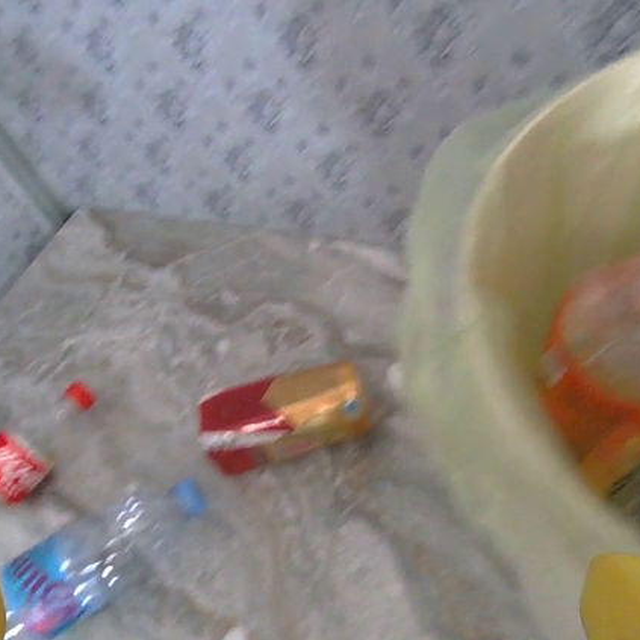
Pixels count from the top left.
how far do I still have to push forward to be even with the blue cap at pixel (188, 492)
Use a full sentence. The approach-axis offset between the TCP and the blue cap at pixel (188, 492) is 12.8in.
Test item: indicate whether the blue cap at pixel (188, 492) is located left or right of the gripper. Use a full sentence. To bring the tool in line with the blue cap at pixel (188, 492), nudge it left.
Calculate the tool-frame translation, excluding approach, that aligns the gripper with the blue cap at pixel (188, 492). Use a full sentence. Aligning the claw with the blue cap at pixel (188, 492) in the gripper frame takes 3.2in left and 9.0in down.
